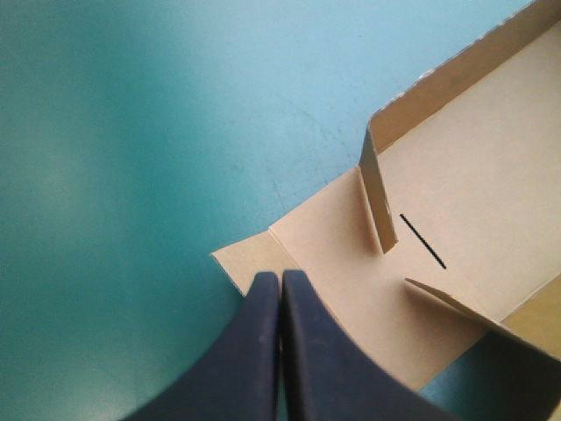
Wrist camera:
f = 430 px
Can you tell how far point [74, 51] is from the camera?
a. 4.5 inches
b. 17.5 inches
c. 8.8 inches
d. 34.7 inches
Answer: b
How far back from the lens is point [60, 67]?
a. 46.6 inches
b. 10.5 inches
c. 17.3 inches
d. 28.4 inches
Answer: c
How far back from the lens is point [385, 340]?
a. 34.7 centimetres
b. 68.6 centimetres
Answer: a
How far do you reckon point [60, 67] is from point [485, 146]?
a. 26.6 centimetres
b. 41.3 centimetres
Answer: b
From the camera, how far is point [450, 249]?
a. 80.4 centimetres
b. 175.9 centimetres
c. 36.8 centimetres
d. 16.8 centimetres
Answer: c
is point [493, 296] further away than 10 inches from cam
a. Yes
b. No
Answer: a
